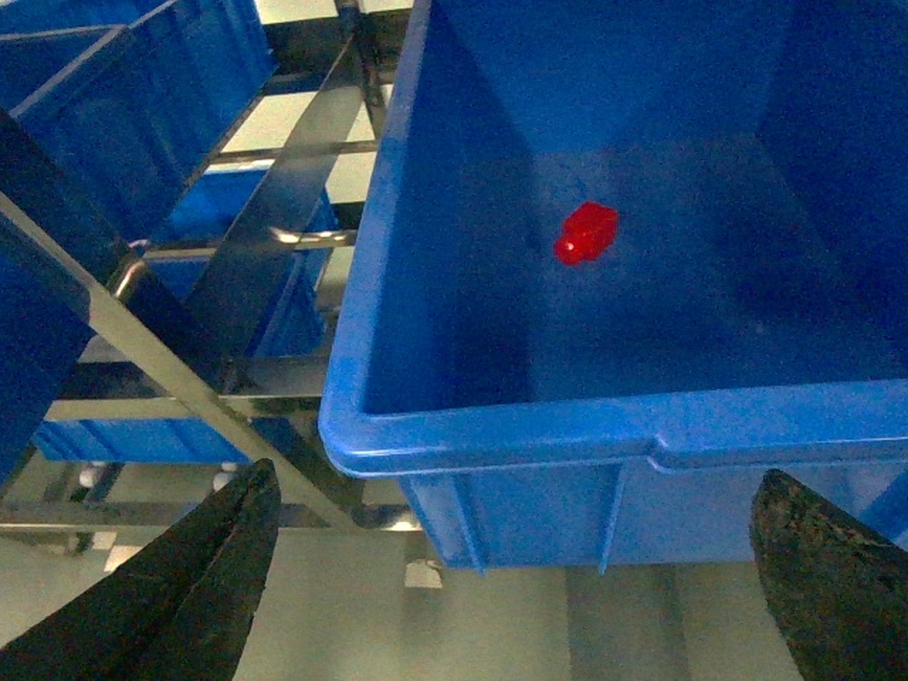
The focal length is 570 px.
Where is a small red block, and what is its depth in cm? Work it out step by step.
Location: (585, 233)
Opposite edges: (559, 261), (612, 208)
Size in pixels = sqrt((612 - 559)^2 + (261 - 208)^2) = 75 px
Physical size: about 6.7 cm
Depth = focal length * physical size / size in pixels = 570 * 6.7 / 75 = 50.9 cm
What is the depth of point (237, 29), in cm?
84.2
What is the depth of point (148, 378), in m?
0.48
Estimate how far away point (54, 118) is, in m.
0.47
